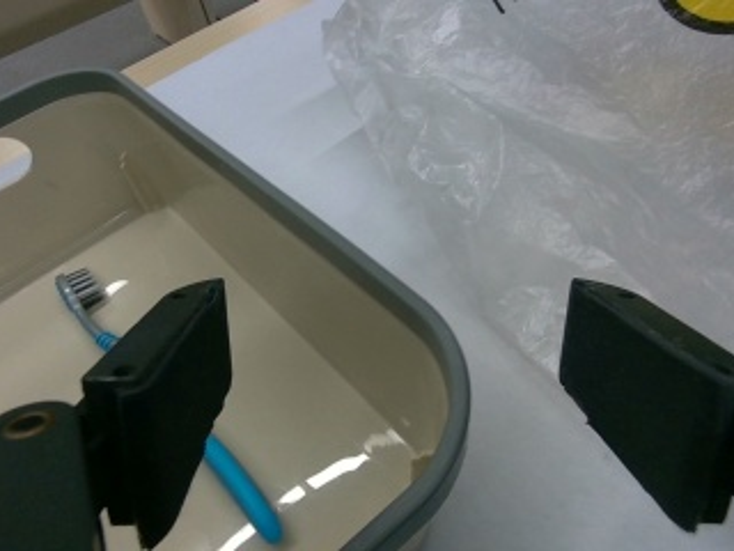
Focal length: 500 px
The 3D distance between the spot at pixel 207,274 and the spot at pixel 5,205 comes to 11.1 centimetres.
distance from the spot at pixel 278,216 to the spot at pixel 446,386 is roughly 8.0 centimetres
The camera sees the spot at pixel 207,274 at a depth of 26.6 centimetres.
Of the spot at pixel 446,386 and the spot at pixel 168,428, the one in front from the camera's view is the spot at pixel 168,428.
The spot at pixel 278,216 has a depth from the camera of 17.0 centimetres.
